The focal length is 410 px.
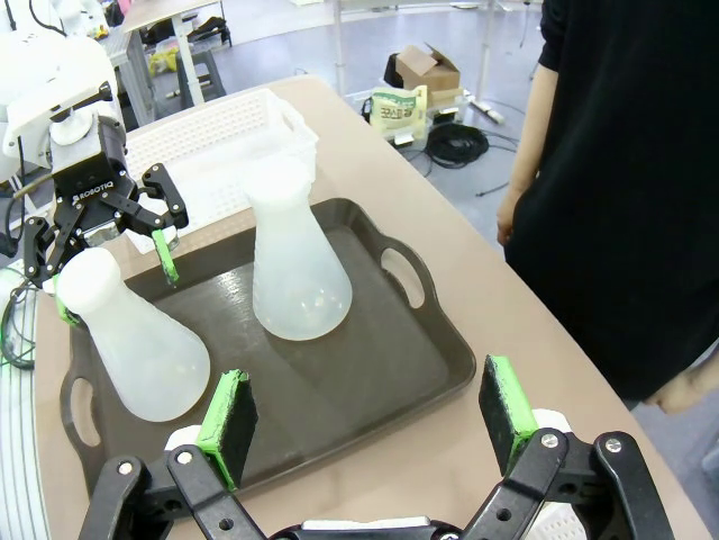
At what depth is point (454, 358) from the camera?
0.381 metres

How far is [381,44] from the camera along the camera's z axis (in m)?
3.254

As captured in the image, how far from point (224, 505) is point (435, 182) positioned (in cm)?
194.4

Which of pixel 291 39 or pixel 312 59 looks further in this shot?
pixel 291 39

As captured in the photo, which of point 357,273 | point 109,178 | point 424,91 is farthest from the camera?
point 424,91

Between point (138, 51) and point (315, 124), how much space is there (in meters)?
2.359

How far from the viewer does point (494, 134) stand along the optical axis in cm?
215.6

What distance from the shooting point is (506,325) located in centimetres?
41.2

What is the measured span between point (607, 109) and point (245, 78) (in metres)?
3.184

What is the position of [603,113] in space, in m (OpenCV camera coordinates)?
(0.235, -0.162, 0.321)

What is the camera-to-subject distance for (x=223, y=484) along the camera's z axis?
82 millimetres

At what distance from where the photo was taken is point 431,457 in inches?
13.06

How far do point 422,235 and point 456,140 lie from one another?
1.771 m

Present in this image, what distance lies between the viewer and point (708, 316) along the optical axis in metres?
0.303

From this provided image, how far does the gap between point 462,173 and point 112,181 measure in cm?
184.9

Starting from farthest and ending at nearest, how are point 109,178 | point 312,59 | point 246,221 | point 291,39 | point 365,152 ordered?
point 291,39, point 312,59, point 365,152, point 246,221, point 109,178

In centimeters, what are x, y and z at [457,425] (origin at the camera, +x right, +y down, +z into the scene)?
(8.9, 13.1, 34.9)

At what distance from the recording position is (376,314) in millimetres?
424

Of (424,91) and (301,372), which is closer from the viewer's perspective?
(301,372)

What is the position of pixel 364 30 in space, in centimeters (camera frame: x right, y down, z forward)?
(4.2, -248.9, 353.4)

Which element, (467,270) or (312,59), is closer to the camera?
(467,270)

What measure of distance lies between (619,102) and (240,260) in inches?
17.52

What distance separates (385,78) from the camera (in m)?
2.245
